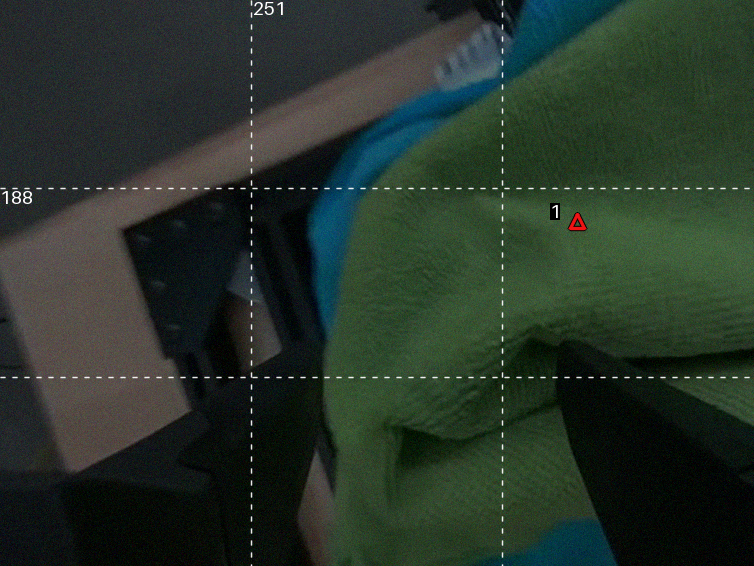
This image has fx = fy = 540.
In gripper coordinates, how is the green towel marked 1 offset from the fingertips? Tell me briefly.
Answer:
3.5 cm right, 2.2 cm up and 3.4 cm forward to get there.
